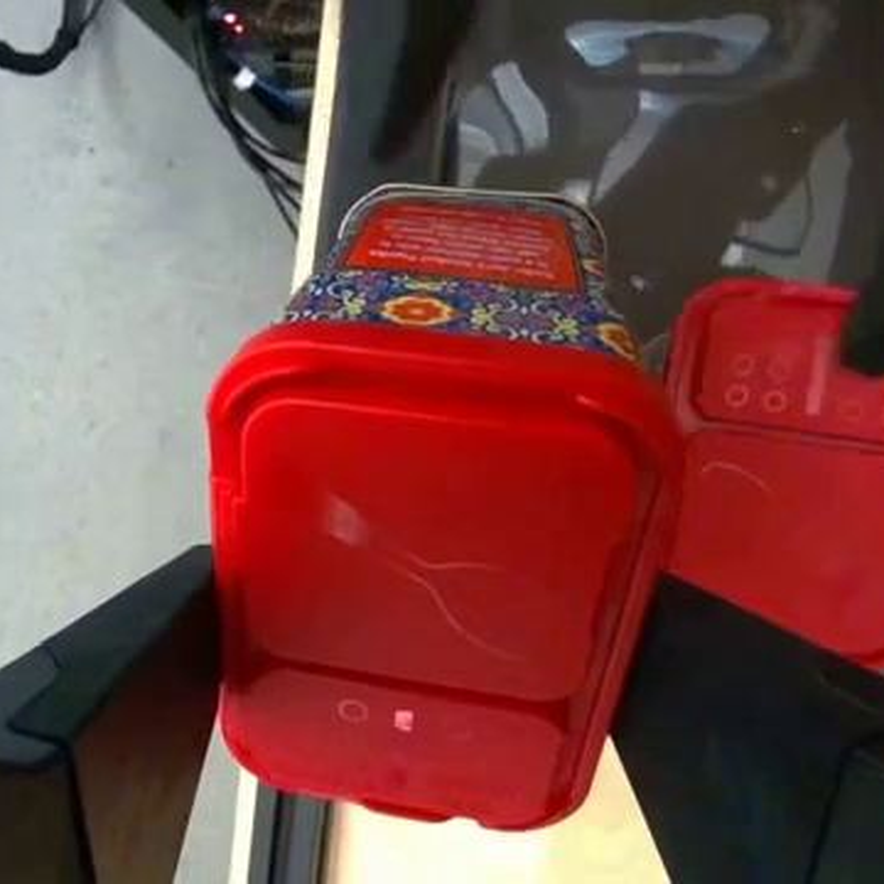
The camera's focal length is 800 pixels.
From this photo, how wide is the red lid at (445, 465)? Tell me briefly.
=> The red lid at (445, 465): about 46 mm.
